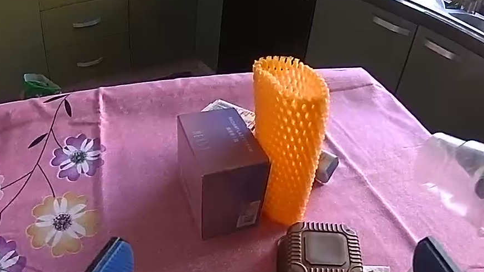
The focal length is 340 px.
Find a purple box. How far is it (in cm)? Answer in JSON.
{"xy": [224, 167], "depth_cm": 23.7}
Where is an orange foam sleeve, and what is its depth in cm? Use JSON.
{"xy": [292, 100], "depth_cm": 21.3}
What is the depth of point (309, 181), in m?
0.26
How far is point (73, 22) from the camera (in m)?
1.36
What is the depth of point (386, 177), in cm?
36.9
